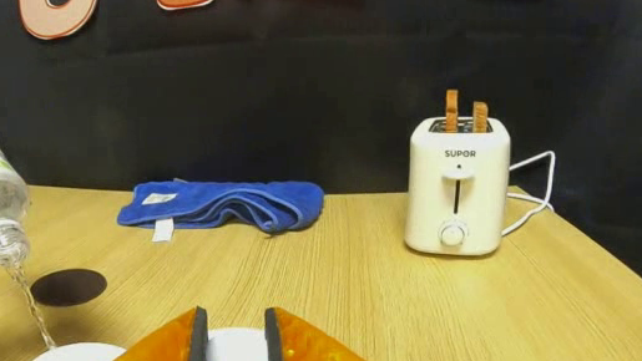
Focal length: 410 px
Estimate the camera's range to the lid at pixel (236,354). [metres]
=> 0.12
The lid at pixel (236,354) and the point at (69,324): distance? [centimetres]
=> 29
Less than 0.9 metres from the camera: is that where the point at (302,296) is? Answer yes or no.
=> Yes.
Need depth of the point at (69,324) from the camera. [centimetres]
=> 31
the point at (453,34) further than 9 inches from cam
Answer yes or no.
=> Yes.
